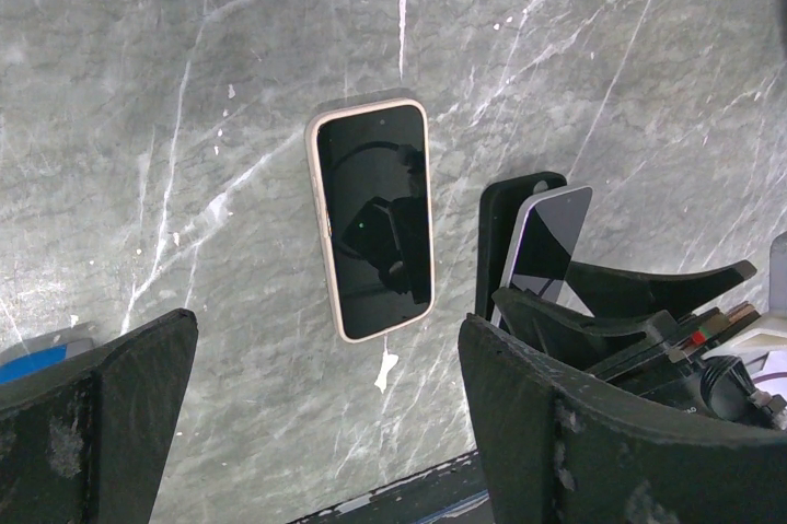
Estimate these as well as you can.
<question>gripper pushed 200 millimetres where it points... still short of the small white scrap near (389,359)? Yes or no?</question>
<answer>no</answer>
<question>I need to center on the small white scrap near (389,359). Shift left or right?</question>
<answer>Right!</answer>
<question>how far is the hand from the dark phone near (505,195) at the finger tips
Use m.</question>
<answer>roughly 0.233 metres</answer>
